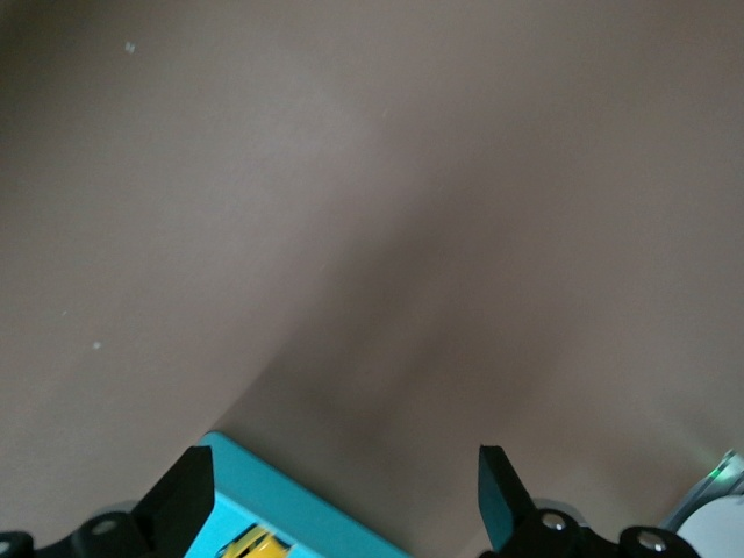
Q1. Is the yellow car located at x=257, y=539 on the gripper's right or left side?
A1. left

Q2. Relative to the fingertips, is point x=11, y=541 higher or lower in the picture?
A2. lower

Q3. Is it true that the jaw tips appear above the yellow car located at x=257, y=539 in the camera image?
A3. yes

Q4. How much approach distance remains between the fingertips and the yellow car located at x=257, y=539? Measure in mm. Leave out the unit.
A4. 302

